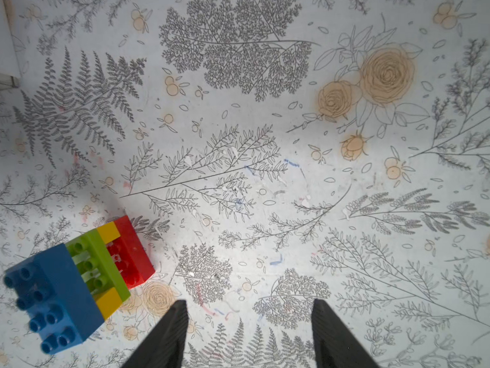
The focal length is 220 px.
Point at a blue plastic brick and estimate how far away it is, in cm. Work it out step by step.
Pixel: (56, 300)
Opposite edges: (30, 257), (77, 344)
Span in the image = sqrt((77 - 30)^2 + (344 - 257)^2) = 99 px
Actual span: about 6.2 cm
Distance = focal length * actual span / span in the image = 220 * 6.2 / 99 = 13.8 cm
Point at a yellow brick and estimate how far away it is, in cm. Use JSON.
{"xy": [108, 300], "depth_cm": 17.1}
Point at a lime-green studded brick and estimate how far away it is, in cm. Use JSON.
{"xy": [87, 248], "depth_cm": 17.3}
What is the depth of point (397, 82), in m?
0.171
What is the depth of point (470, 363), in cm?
19.6
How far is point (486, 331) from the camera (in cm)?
19.0
